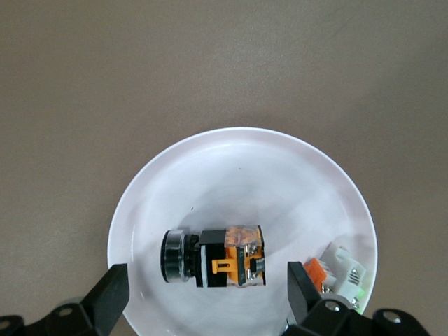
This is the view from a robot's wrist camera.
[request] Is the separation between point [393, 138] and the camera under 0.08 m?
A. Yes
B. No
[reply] B. No
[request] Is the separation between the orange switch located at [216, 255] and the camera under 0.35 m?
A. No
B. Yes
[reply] B. Yes
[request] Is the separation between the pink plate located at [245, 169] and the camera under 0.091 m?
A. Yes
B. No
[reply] B. No
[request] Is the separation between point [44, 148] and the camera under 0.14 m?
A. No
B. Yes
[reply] A. No
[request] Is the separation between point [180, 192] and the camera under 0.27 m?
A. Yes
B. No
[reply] A. Yes
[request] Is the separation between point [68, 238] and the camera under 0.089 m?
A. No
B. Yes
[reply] A. No
